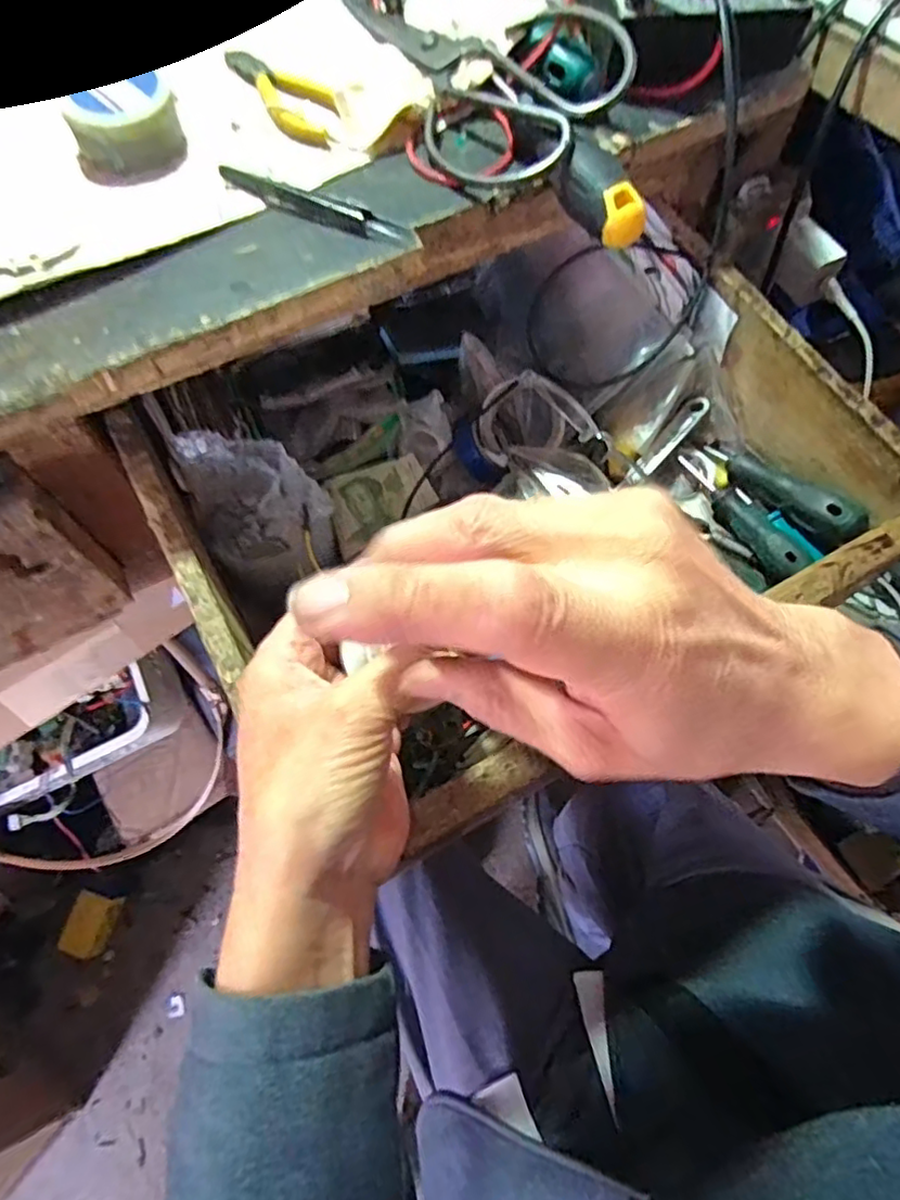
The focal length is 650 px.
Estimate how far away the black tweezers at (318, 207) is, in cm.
31.6
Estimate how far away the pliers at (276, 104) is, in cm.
35.6
